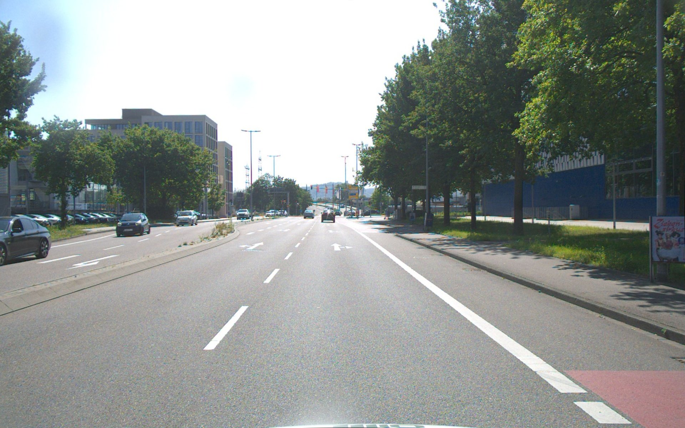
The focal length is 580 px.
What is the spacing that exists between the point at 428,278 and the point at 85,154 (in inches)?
1639

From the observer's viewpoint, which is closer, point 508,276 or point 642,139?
point 508,276

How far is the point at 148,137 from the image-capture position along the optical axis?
6663 centimetres

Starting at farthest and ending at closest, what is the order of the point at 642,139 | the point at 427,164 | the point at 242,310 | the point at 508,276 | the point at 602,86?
1. the point at 427,164
2. the point at 642,139
3. the point at 602,86
4. the point at 508,276
5. the point at 242,310

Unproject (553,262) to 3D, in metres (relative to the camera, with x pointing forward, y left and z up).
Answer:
(15.65, -5.58, -1.35)

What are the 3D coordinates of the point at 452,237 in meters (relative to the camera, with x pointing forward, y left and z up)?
(29.93, -5.42, -1.32)

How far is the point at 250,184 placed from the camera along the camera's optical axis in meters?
68.3

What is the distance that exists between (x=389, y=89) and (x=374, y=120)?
25.1ft

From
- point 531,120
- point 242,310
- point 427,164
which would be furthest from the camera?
point 427,164

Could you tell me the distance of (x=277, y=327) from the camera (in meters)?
7.69

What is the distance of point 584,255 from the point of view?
52.6 feet

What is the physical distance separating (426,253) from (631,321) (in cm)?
1327

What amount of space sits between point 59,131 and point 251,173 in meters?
23.8

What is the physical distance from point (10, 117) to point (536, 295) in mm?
29709

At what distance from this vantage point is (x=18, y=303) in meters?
8.81

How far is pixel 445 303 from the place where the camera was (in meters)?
9.79

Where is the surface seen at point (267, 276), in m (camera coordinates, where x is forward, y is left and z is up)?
(13.67, 1.91, -1.50)

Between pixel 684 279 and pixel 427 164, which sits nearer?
pixel 684 279

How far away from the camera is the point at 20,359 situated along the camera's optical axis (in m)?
5.87

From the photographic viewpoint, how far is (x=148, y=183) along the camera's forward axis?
65.9 metres

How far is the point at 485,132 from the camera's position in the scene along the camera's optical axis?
32.7m

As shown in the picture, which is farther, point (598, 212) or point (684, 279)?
point (598, 212)

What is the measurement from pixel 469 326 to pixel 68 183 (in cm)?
5041
